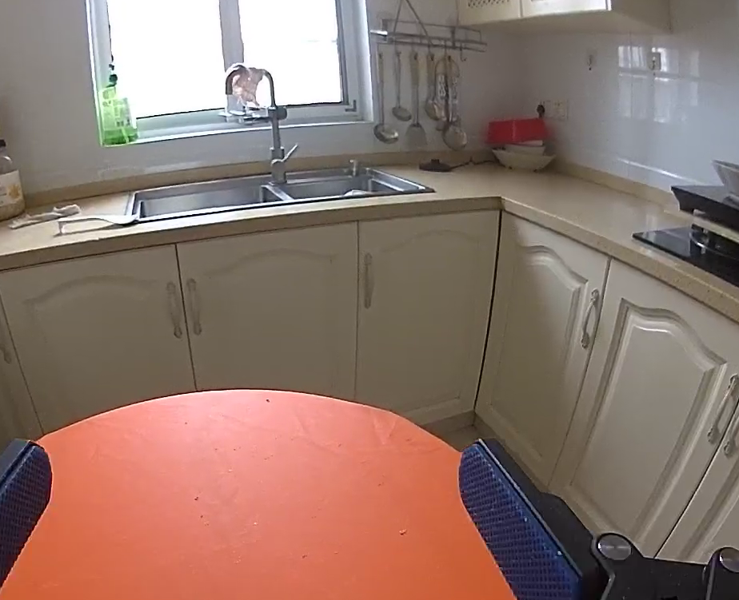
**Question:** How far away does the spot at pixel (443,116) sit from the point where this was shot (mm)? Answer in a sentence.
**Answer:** The depth of the spot at pixel (443,116) is 1762 millimeters.

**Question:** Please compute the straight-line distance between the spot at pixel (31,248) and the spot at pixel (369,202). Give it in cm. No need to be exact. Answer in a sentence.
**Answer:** Measured in 3D, the distance from the spot at pixel (31,248) to the spot at pixel (369,202) is 80 centimeters.

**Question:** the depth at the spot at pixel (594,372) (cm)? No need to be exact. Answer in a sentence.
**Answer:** The depth of the spot at pixel (594,372) is 109 centimeters.

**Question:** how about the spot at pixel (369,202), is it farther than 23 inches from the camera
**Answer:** Yes

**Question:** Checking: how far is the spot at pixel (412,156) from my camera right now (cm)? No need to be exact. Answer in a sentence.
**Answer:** The spot at pixel (412,156) has a depth from the camera of 176 centimeters.

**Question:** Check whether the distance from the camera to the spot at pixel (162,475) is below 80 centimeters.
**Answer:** Yes

